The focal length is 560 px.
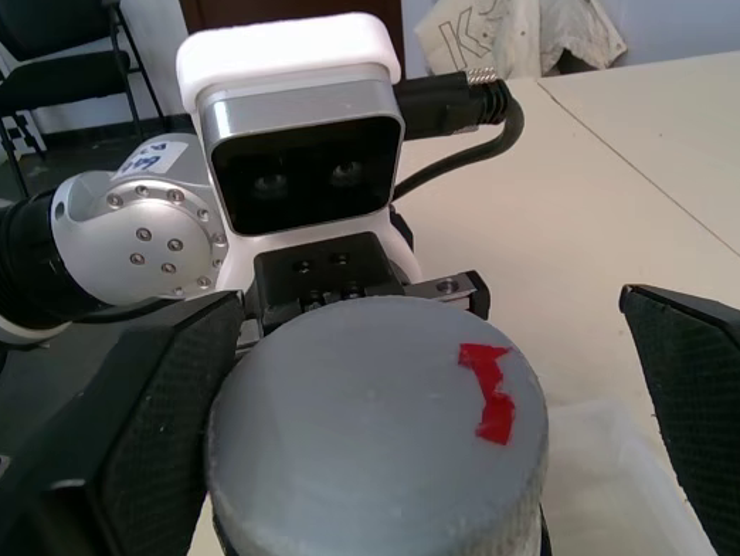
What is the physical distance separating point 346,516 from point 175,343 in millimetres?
30

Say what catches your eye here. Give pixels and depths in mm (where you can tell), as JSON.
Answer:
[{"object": "grey ribbed lid", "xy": [380, 468], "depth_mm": 71}, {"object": "clear box", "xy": [628, 491]}]

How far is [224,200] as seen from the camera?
0.439 feet

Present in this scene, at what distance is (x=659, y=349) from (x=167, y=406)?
0.074 m

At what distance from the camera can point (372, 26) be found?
0.124 metres

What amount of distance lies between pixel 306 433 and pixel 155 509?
0.021 metres

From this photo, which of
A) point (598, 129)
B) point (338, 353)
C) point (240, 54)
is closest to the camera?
point (338, 353)

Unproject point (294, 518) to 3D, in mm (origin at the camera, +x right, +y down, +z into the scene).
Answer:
(-9, 29, 69)

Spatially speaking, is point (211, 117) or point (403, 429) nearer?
point (403, 429)

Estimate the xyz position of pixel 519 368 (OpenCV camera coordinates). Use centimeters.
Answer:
(2.2, 1.3, 8.1)

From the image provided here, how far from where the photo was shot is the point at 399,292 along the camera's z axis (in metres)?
0.135

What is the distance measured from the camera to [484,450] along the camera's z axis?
0.071 m

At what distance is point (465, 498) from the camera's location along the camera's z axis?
67 millimetres

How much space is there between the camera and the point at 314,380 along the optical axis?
84 mm

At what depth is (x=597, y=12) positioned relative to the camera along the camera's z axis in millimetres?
1123

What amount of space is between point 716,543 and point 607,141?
1.718 feet

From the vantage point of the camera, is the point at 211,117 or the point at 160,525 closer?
the point at 160,525

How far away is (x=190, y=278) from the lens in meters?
0.232
